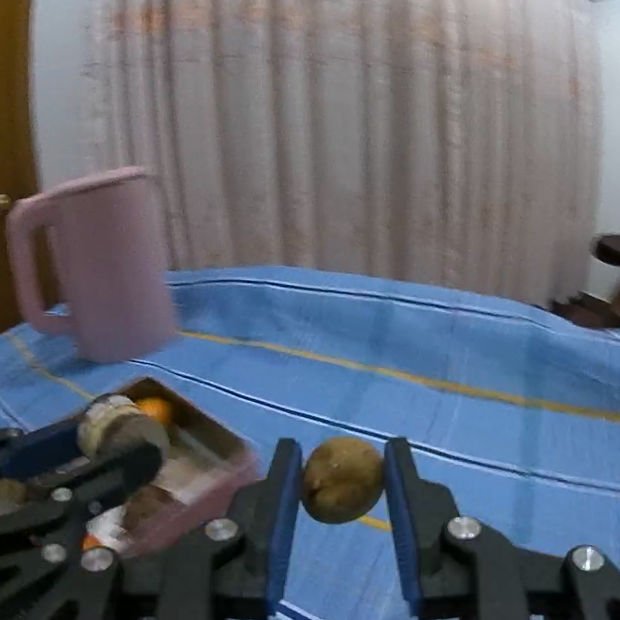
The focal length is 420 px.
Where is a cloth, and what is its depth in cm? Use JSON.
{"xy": [562, 434], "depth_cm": 29.6}
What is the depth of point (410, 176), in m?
1.33
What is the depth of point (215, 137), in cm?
94.8
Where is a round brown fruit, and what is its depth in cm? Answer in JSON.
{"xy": [342, 477], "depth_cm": 11.2}
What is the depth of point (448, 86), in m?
1.24
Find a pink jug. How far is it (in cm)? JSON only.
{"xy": [105, 230], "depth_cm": 38.0}
